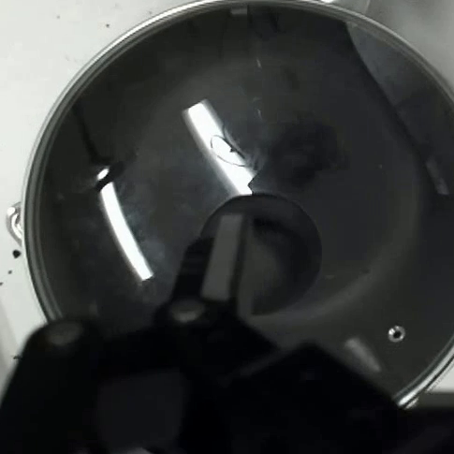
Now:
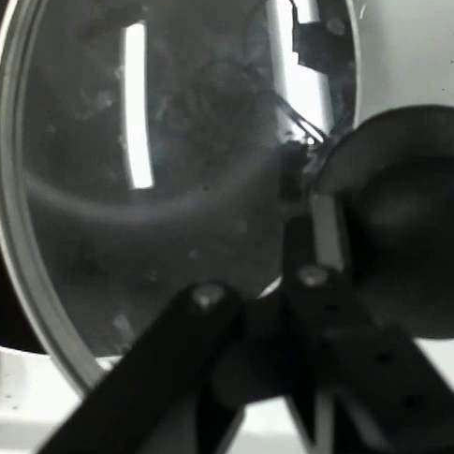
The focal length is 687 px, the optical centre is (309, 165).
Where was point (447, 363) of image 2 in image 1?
out of view
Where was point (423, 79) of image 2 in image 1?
out of view
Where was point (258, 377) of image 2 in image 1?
on the gripper
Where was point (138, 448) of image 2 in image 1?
on the gripper
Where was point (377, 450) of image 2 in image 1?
on the gripper
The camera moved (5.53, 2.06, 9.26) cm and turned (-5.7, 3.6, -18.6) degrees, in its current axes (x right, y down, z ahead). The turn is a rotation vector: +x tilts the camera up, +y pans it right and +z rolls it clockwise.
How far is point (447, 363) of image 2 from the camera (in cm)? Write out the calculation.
Same point in image 1: out of view, so can't triangulate
Depth by eye ≈ 41.0 cm
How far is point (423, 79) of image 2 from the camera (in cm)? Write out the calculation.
Same point in image 1: out of view, so can't triangulate
Depth by eye ≈ 35.9 cm
